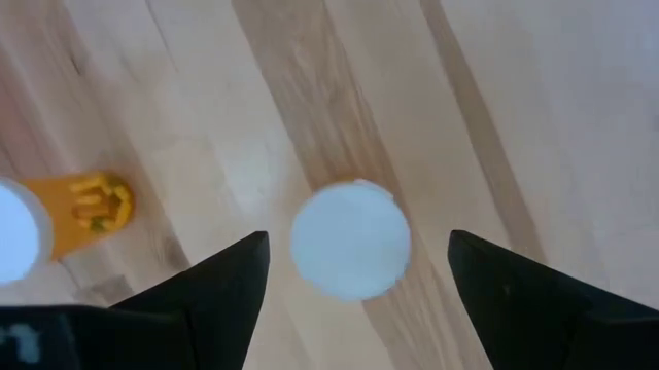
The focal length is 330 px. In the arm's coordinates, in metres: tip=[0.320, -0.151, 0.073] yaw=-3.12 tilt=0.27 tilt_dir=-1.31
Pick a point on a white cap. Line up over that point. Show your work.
White cap: at (351, 229)
Spot straight below the gripper: (362, 237)
Error right in the image ≈ -0.004 m
Error up in the image ≈ 0.002 m
Image right, in the arm's axes = (cos(yaw), sin(yaw)) = (cos(-3.12), sin(-3.12)) = (-1.000, -0.022)
Image up, in the arm's axes = (-sin(yaw), cos(yaw)) = (0.022, -1.000)
Move = error right * image right + error up * image up = -0.004 * (-1.000, -0.022) + 0.002 * (0.022, -1.000) = (0.004, -0.002) m
Goal = tip + move = (0.320, -0.151) + (0.004, -0.002) = (0.324, -0.153) m
Distance to move = sqrt(0.004^2 + (-0.002)^2) = 0.004 m
Lined up already (within 0.02 m)? 0.004 < 0.02, so yes
